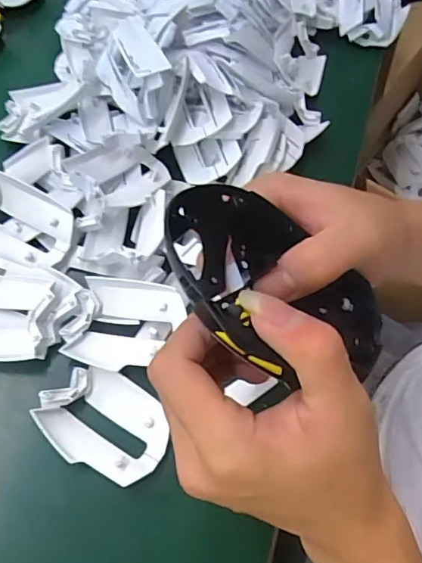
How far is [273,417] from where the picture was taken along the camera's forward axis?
0.637 feet

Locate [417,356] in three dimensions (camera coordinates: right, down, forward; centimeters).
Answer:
(18.1, 6.5, 43.9)

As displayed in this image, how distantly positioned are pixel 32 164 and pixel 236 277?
0.724 feet

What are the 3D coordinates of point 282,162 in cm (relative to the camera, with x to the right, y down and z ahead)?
(6.0, -10.1, 41.4)

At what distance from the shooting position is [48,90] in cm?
42.1

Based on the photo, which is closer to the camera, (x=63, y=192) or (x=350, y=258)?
(x=350, y=258)

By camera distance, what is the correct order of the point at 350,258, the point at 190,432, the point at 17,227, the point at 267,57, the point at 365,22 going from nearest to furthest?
the point at 190,432 < the point at 350,258 < the point at 17,227 < the point at 267,57 < the point at 365,22

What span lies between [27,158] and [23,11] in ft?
0.708

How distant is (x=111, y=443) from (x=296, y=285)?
17.0 centimetres

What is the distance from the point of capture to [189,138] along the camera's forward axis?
0.381m

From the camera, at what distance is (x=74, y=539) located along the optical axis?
0.295 metres

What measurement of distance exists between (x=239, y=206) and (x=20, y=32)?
39.5 cm

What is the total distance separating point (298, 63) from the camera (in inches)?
18.61

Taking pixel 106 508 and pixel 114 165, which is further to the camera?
pixel 114 165

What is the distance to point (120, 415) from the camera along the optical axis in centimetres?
32.6

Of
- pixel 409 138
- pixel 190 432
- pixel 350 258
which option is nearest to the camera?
pixel 190 432

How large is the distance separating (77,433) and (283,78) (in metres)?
0.356

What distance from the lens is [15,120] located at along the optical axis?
403mm

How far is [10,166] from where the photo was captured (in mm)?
371

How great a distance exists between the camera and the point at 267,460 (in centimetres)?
18.7

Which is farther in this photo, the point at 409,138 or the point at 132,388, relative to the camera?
the point at 409,138

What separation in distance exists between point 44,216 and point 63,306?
0.243ft

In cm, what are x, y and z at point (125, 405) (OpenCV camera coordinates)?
(-5.7, 8.2, 32.7)
